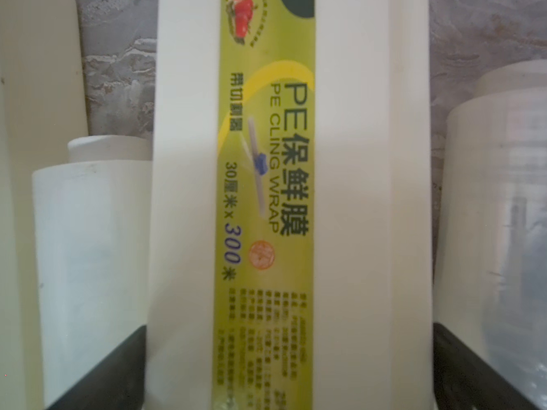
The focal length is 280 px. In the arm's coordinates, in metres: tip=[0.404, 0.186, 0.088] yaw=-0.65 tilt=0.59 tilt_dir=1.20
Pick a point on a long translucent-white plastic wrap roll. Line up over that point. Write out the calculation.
Long translucent-white plastic wrap roll: at (534, 157)
Spot straight below the gripper: (293, 341)
Error right in the picture ≈ 0.093 m
Error up in the picture ≈ 0.062 m
Picture right, in the arm's axes = (cos(yaw), sin(yaw)) = (cos(-0.65), sin(-0.65)) = (0.796, -0.605)
Picture up, in the arm's axes = (-sin(yaw), cos(yaw)) = (0.605, 0.796)
Move = error right * picture right + error up * picture up = 0.093 * (0.796, -0.605) + 0.062 * (0.605, 0.796) = (0.112, -0.007) m
Target = tip + move = (0.404, 0.186) + (0.112, -0.007) = (0.516, 0.179) m
Distance to move = sqrt(0.112^2 + (-0.007)^2) = 0.112 m
Already lined up (within 0.02 m)? 0.112 >= 0.02, so no
